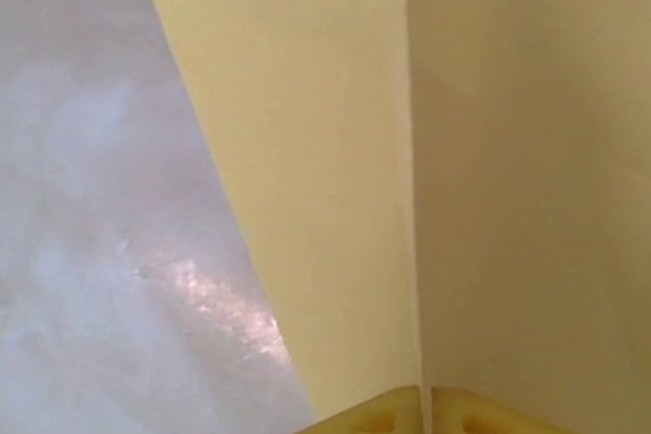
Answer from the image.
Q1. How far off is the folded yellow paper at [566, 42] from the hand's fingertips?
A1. Estimated at 2.1 in.

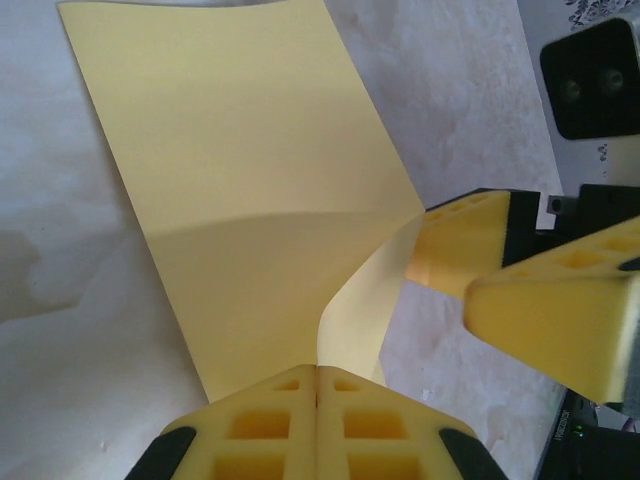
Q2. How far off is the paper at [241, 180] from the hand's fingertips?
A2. Estimated at 3.5 in.

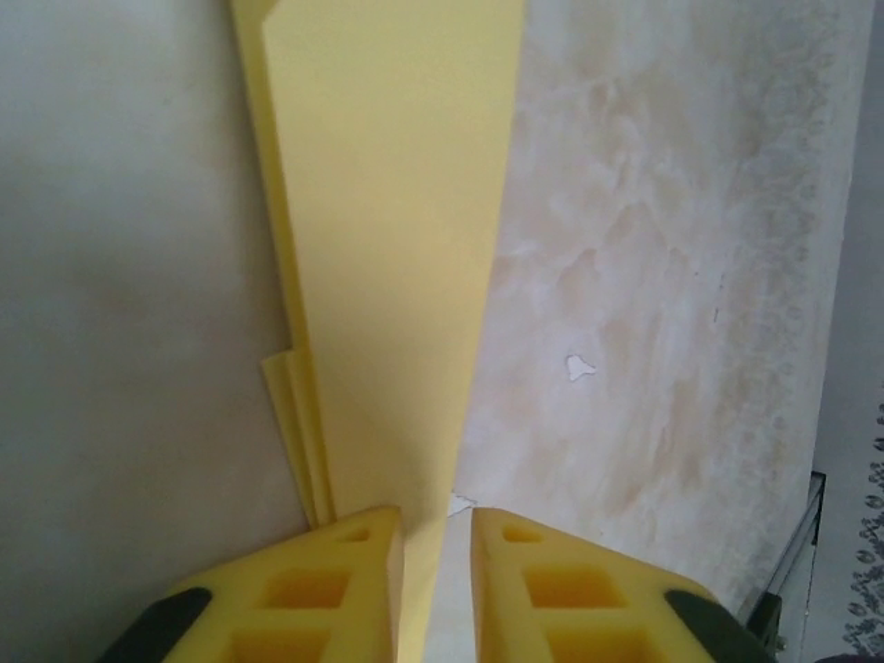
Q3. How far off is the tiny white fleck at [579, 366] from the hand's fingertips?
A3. Estimated at 2.6 in.

